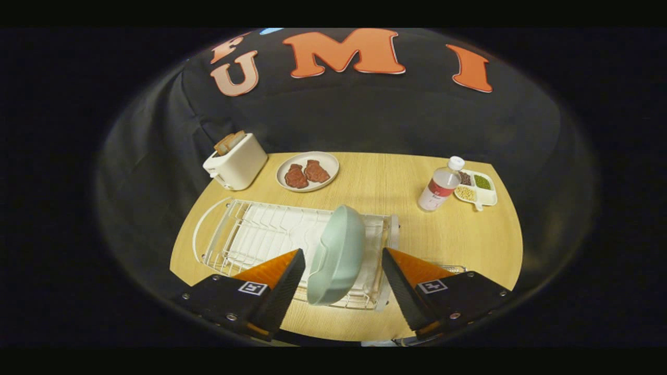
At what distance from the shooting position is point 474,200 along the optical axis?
0.37m

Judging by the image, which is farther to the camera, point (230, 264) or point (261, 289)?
point (230, 264)

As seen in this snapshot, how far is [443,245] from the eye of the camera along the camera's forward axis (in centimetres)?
33.3

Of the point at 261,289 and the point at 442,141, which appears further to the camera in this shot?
the point at 442,141

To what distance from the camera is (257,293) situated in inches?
2.66

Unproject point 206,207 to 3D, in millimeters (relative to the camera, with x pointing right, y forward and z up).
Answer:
(-491, 491, -56)

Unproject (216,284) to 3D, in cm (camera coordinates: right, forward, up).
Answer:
(-7.1, 6.6, -6.0)

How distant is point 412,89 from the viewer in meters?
0.37

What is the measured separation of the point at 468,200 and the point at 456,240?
0.14 meters

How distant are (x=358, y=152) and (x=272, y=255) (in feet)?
1.56

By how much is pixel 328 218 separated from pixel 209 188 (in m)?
0.54

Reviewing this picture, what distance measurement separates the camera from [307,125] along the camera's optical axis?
0.55 m

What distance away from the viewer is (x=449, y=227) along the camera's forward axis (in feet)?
1.16

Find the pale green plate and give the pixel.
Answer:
[337, 254]

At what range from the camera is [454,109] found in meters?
0.38

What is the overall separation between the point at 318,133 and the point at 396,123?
272mm

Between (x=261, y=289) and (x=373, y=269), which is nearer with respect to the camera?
(x=261, y=289)

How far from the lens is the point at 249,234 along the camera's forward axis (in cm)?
39.7
